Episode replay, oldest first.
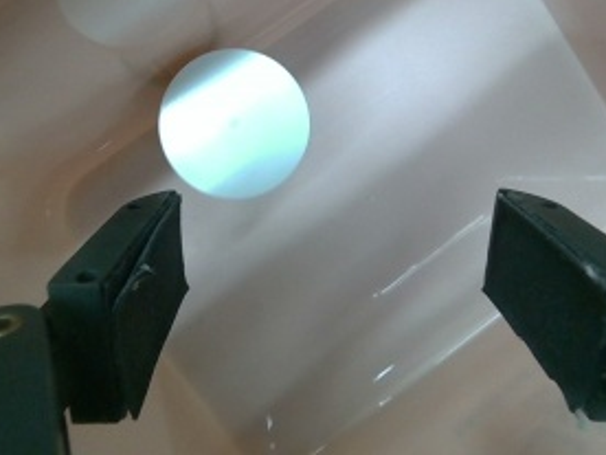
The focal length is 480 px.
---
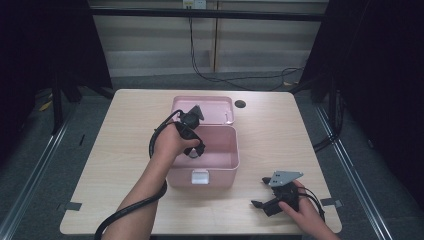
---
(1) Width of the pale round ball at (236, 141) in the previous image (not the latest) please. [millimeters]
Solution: About 40 millimetres
